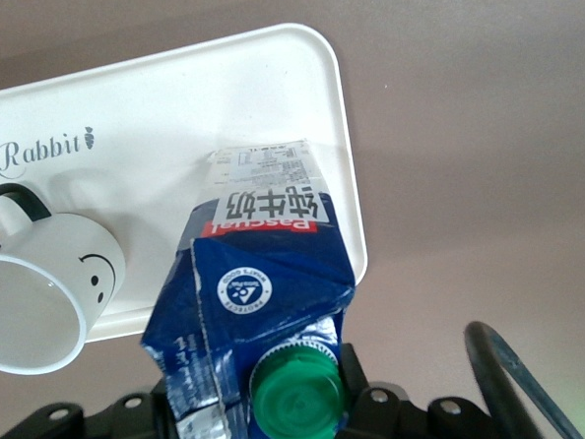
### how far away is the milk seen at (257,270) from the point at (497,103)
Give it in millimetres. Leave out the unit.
251

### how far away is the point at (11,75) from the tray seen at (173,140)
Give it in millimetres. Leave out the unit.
124

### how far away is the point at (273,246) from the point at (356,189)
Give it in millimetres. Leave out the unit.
169

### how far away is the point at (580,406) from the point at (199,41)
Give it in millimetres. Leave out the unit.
526

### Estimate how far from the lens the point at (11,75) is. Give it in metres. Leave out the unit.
0.27

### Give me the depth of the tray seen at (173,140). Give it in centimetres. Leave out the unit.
28

